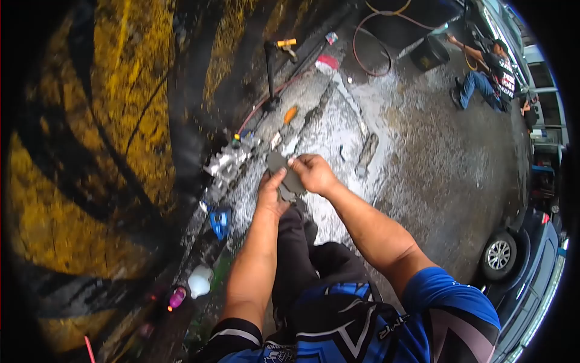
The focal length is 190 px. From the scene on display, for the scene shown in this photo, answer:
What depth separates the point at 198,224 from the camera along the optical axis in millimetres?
1083

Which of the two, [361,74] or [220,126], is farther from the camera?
[361,74]

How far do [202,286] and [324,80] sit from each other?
1.573 m

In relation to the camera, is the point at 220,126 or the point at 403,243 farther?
the point at 220,126

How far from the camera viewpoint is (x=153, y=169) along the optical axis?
0.405m

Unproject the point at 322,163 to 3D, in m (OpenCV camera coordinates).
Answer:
(0.068, -0.057, 0.394)

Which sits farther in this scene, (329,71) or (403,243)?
(329,71)

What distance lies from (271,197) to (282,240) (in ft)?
1.205

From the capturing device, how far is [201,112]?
51.6 centimetres

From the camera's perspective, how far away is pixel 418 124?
123.2cm

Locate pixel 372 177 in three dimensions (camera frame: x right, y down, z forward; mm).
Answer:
(569, -89, 1218)

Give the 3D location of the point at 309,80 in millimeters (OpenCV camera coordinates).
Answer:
(124, -748, 1109)

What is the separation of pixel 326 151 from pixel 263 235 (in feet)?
2.890

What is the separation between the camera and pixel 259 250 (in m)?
0.382

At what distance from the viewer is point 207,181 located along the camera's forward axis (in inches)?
41.01

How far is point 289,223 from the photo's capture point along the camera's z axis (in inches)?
33.66

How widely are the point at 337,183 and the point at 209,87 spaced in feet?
1.508

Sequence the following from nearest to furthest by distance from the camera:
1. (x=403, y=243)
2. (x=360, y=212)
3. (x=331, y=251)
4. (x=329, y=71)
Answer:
(x=403, y=243)
(x=360, y=212)
(x=331, y=251)
(x=329, y=71)

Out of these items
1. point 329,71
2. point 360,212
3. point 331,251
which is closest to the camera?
point 360,212

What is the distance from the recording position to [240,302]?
1.026ft

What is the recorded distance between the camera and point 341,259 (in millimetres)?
658

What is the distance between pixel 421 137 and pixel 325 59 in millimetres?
999

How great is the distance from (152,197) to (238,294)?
403 millimetres
